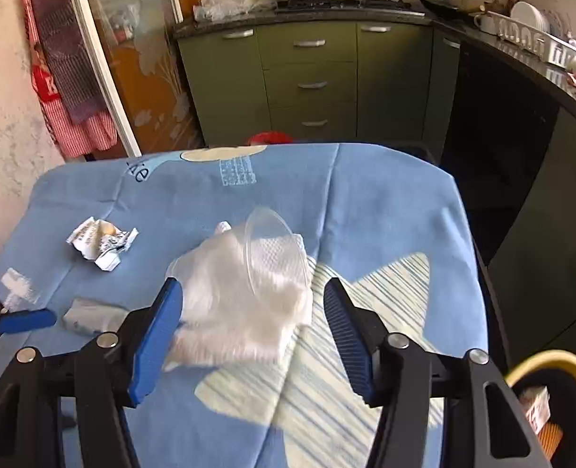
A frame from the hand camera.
Question: What's the distance to the point at column 94, row 266 from the camera position?
Answer: 0.268 meters

Question: Which is the far one, the point at column 110, row 362 or the point at column 397, row 92?
Answer: The point at column 397, row 92

Question: Depth to the point at column 136, row 325, please.
Answer: 0.081 meters

Question: Looking at this photo, what's the depth of the point at column 265, row 21?
Answer: 1.075 meters

Question: Say the depth of the point at column 444, row 123.
Answer: 1.182 meters

